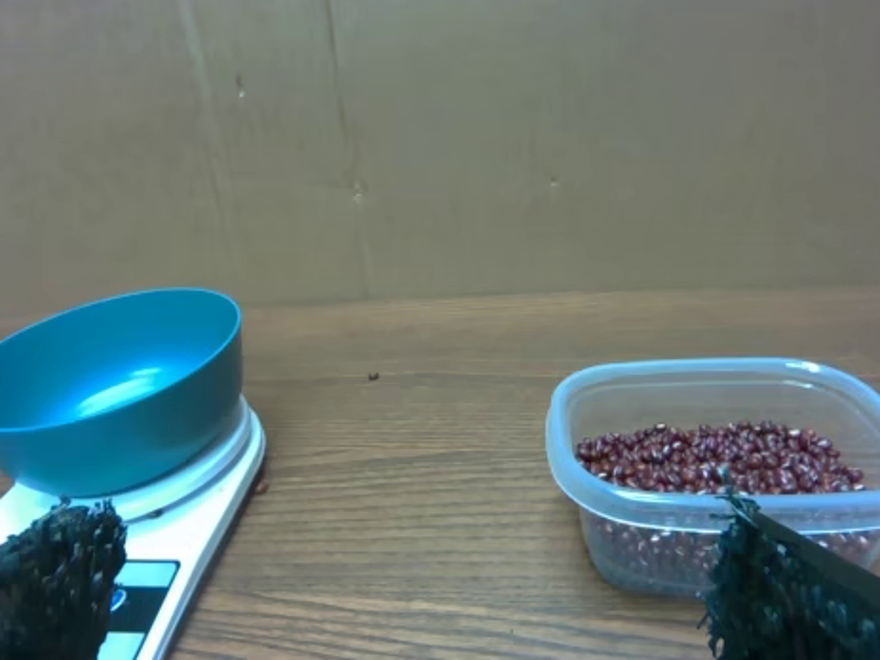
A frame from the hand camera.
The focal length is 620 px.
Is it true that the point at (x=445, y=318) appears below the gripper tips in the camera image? No.
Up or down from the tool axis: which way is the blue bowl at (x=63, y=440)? Down.
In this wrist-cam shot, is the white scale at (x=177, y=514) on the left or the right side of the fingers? Left.
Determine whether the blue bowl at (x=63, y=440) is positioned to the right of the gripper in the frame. No.
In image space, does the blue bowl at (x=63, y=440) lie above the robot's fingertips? Yes.
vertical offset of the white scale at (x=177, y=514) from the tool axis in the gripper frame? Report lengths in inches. Down: 6.9 inches.
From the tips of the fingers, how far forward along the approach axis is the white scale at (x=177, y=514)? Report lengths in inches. 7.7 inches.
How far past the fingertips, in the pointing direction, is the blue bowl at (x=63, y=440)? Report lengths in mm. 177 millimetres.
